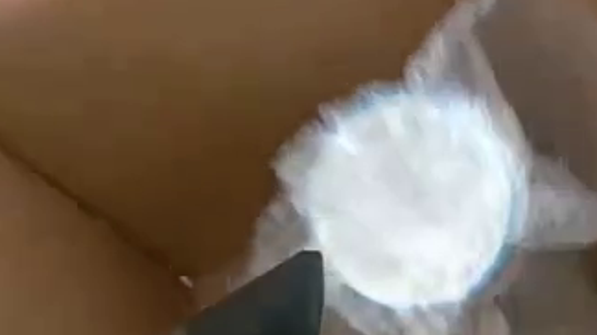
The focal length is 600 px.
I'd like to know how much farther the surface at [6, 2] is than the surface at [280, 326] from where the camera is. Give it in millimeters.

Approximately 93 millimetres

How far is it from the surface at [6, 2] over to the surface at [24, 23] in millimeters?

Approximately 9 millimetres

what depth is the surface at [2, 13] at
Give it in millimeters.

Approximately 178 millimetres

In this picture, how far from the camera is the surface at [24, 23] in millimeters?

Approximately 183 millimetres

